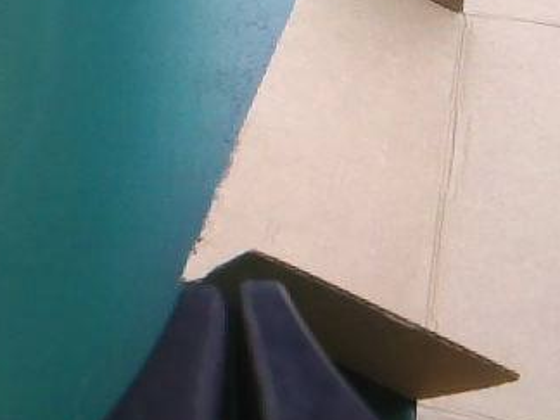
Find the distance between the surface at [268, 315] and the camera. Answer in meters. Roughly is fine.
0.11 meters

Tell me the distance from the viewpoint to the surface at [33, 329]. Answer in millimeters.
348 millimeters

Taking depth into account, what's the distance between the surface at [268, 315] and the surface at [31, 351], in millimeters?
257 millimeters

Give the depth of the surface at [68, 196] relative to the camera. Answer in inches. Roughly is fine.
16 inches

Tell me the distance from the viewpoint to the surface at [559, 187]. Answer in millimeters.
421 millimeters

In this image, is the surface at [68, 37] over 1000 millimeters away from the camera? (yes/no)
no

